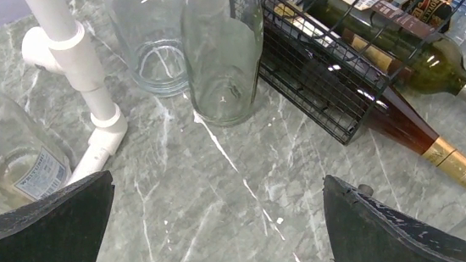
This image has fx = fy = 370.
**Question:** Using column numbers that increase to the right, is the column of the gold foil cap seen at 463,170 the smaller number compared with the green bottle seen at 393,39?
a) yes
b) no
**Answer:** b)

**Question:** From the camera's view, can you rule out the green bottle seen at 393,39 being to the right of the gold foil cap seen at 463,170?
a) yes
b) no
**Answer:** a)

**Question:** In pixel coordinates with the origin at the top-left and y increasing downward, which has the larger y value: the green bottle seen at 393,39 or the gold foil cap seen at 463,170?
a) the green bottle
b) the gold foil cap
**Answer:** b)

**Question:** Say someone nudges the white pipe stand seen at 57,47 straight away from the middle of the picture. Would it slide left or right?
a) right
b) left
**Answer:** b)

